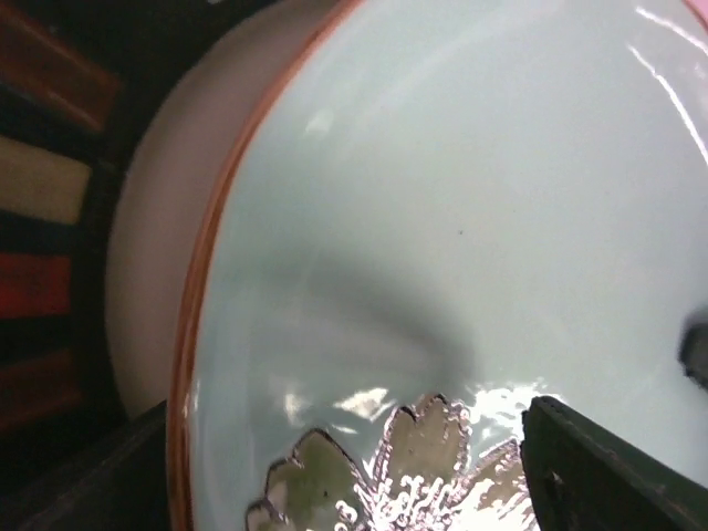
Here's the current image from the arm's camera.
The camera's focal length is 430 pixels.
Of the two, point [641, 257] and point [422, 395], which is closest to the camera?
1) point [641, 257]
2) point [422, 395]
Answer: 2
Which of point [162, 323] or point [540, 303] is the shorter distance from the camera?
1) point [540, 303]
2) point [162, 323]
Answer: 2
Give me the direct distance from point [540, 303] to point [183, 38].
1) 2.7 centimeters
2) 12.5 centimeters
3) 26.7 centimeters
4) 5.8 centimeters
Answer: 2
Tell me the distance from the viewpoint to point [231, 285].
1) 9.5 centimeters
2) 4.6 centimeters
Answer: 1
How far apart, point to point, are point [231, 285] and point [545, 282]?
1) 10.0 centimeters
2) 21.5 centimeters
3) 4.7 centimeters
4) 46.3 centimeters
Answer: 1
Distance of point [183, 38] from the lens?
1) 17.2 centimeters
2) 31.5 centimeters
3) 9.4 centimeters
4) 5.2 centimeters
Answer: 3
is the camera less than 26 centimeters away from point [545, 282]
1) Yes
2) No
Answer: 1
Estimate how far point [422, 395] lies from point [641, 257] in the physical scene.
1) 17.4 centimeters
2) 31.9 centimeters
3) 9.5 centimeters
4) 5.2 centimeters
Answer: 3
